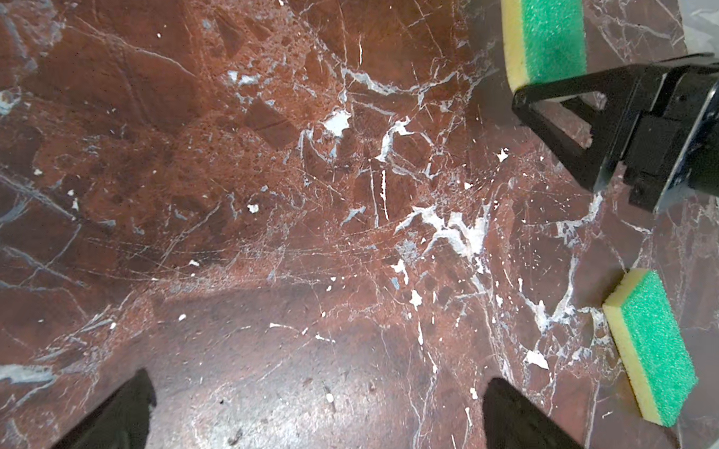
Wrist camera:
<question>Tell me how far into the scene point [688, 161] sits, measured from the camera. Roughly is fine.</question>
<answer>Point [688, 161] sits about 20 centimetres away.</answer>
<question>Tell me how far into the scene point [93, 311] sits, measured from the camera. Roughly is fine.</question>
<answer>Point [93, 311] sits about 15 centimetres away.</answer>
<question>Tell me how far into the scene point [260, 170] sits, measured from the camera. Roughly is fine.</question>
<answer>Point [260, 170] sits about 20 centimetres away.</answer>
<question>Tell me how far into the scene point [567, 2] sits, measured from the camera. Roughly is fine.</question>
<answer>Point [567, 2] sits about 26 centimetres away.</answer>
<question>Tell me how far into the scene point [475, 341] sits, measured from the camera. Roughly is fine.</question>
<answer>Point [475, 341] sits about 28 centimetres away.</answer>
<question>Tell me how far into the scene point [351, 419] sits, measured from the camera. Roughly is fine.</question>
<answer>Point [351, 419] sits about 22 centimetres away.</answer>
